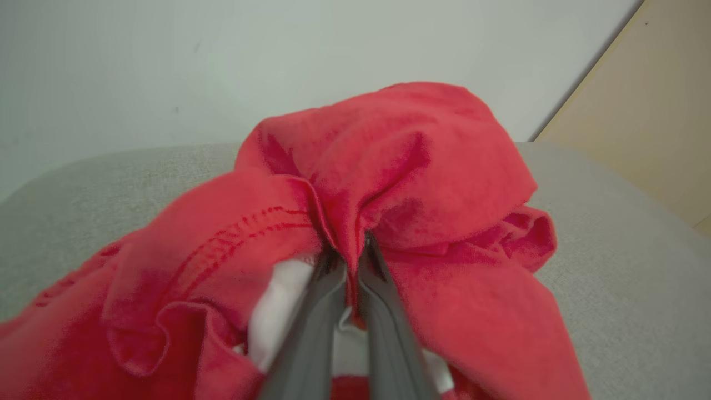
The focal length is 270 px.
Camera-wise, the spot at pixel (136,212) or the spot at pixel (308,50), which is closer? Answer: The spot at pixel (136,212)
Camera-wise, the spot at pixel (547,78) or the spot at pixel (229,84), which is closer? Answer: The spot at pixel (229,84)
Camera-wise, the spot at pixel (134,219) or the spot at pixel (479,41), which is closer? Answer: The spot at pixel (134,219)
